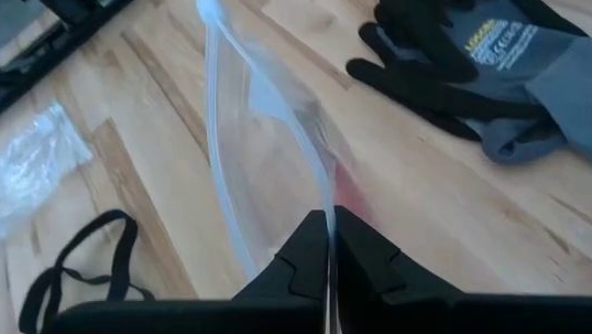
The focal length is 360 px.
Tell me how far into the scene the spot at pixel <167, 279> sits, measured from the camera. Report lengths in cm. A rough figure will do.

Looks like 31 cm.

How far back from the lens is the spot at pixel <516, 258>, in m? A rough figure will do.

It's 0.22 m away.

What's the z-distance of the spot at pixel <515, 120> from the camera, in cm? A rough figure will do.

The depth is 24 cm.

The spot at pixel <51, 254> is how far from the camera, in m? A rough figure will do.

0.37 m or so.

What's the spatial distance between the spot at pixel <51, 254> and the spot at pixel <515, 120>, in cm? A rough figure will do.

The distance is about 44 cm.

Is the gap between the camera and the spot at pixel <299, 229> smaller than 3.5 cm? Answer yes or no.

no

